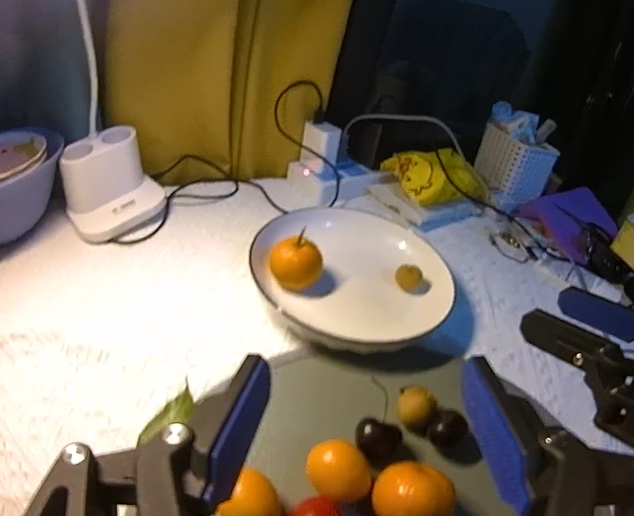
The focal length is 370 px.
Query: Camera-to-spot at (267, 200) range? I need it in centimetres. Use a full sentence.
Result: The camera is separated from the spot at (267, 200) by 43.2 centimetres.
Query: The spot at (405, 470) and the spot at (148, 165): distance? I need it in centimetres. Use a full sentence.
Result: The distance separating the spot at (405, 470) and the spot at (148, 165) is roughly 40.6 centimetres.
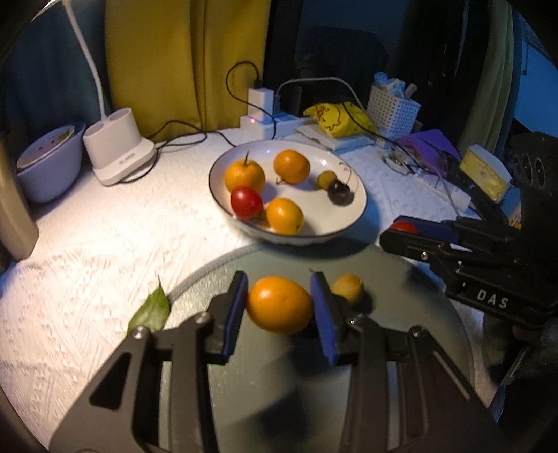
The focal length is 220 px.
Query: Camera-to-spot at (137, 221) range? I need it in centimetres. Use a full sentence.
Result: The camera is separated from the spot at (137, 221) by 19.7 centimetres.
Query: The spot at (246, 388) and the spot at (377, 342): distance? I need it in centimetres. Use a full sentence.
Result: The distance separating the spot at (246, 388) and the spot at (377, 342) is roughly 10.0 centimetres.
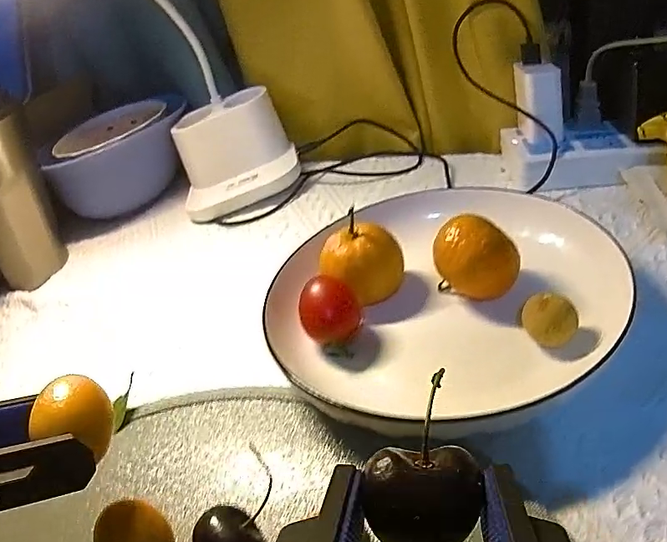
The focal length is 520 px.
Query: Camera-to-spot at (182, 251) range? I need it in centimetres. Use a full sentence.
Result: The camera is separated from the spot at (182, 251) by 38.7 centimetres.
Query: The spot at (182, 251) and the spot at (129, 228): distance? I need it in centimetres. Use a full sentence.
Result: The distance separating the spot at (182, 251) and the spot at (129, 228) is roughly 9.5 centimetres.
